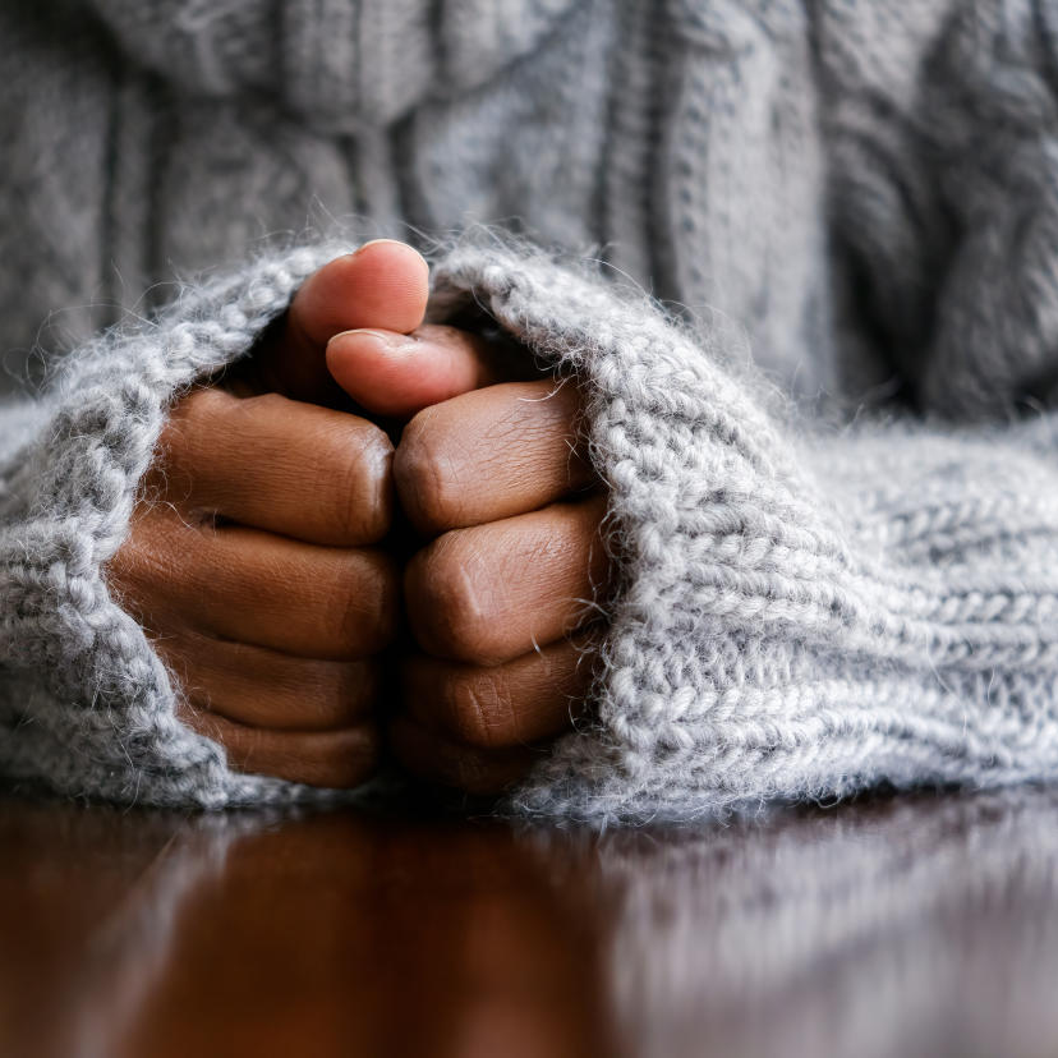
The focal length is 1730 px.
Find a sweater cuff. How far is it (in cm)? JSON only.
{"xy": [72, 544], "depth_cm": 35.9}
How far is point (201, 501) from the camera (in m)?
0.369
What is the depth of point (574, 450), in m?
0.365
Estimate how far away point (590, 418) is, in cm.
36.5
